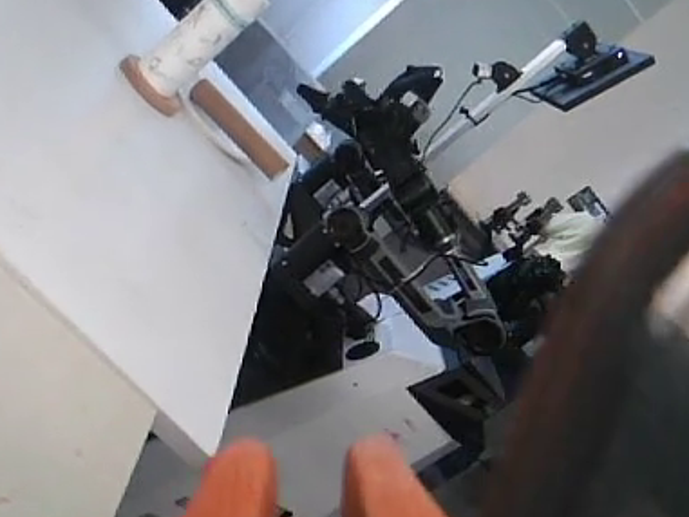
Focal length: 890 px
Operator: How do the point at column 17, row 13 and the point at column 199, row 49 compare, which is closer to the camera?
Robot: point at column 17, row 13
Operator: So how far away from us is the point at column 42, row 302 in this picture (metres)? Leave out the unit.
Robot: 0.83
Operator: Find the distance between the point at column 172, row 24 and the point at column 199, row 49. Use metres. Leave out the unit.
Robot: 0.68
